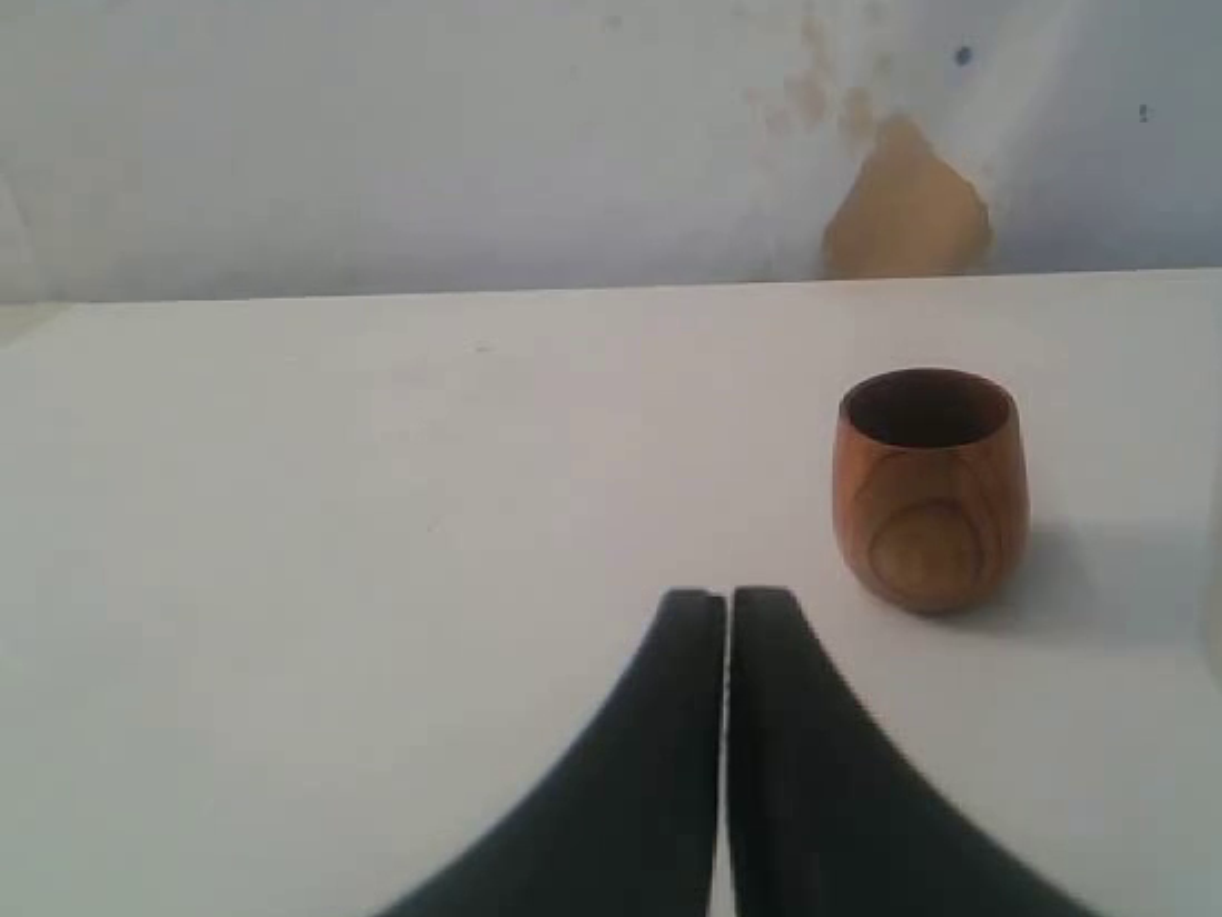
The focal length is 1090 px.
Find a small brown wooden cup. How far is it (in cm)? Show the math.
Position in the image: (931, 486)
Opposite edges: (930, 370), (930, 613)
Size in pixels = 613 − 370 = 243 px
Real size ≈ 9.5 cm
Depth = focal length × real size ÷ size in pixels = 1090 × 9.5 ÷ 243 = 42.6 cm
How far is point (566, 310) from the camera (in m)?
0.75
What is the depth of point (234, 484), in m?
0.56
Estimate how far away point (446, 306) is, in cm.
77.5
